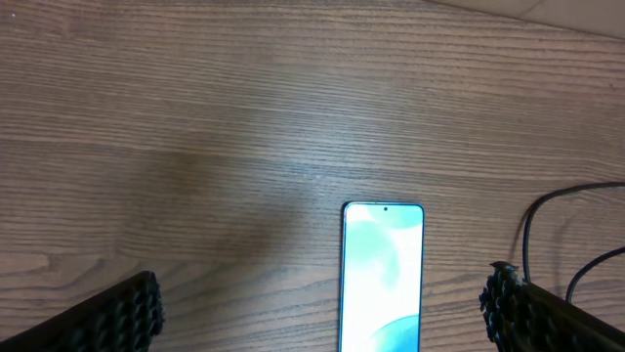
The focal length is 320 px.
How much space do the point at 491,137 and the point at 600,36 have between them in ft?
0.544

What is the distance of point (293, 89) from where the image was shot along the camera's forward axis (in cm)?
27.6

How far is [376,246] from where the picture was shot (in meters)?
0.279

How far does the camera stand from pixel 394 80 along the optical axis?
0.291 metres

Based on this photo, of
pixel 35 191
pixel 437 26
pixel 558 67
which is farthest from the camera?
pixel 558 67

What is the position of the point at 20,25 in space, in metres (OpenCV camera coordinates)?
(-0.224, -0.115, 0.241)

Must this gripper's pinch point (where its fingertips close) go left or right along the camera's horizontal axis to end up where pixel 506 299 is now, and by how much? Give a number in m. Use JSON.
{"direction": "right", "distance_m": 0.054}

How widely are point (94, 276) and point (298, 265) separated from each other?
164 millimetres

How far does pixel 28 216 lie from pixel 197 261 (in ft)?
0.432

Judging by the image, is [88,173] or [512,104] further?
[512,104]

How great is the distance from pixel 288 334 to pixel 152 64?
0.837ft

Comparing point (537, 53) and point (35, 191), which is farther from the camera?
point (537, 53)

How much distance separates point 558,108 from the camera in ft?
1.050

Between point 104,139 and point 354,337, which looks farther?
point 354,337

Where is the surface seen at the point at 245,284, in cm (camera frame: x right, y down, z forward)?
(-5.8, 9.2, 27.0)

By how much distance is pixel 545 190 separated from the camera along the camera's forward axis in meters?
0.318

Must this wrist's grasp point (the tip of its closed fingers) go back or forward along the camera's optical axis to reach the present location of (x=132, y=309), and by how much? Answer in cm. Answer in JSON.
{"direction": "back", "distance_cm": 2.7}

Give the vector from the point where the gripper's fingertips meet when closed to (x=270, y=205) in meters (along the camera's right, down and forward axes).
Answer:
(-0.035, -0.009, 0.178)

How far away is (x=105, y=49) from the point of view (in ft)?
0.822

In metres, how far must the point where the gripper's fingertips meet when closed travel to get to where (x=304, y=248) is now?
0.185

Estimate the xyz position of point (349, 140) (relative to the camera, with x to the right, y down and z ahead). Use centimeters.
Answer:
(3.2, -3.2, 28.4)

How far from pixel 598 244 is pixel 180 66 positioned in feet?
1.458

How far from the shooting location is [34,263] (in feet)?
0.799

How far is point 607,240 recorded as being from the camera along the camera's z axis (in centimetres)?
33.1

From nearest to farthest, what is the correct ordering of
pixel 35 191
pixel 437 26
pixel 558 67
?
1. pixel 35 191
2. pixel 437 26
3. pixel 558 67

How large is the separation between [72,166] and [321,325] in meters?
0.244

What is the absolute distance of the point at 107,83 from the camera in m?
0.251
